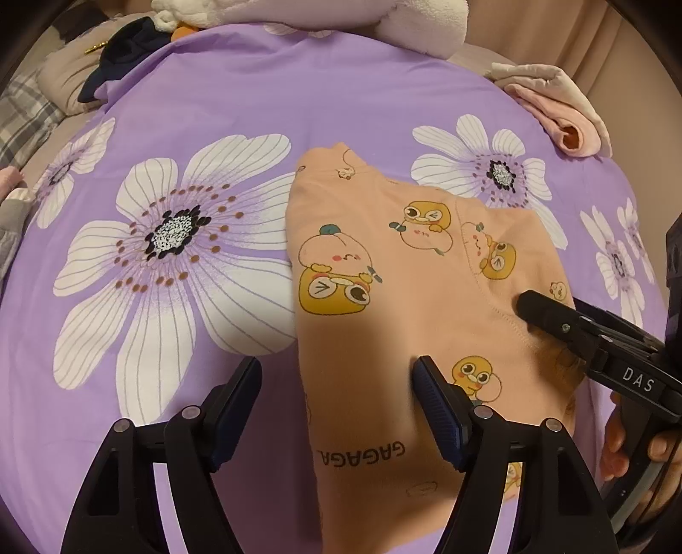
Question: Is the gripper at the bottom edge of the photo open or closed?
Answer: The gripper at the bottom edge is open.

Question: Is it the point at (524, 116) or the purple flowered sheet at (205, 107) that's closer to the camera?
Answer: the purple flowered sheet at (205, 107)

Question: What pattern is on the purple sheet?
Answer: Large white flowers

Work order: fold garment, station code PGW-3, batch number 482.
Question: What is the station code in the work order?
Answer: The station code is PGW-3.

Question: Give me the range from the camera to the point at (214, 171).
Answer: 0.188m

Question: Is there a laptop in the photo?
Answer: No, there is no laptop in the photo.

Question: What's the range from the camera to the point at (359, 433)?
Answer: 0.083m

